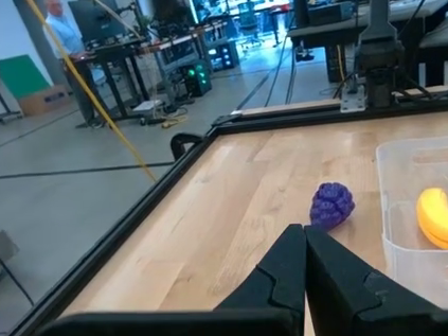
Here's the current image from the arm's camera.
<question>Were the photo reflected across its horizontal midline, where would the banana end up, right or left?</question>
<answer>Right.</answer>
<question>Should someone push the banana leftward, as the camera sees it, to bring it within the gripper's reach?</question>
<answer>Yes.</answer>
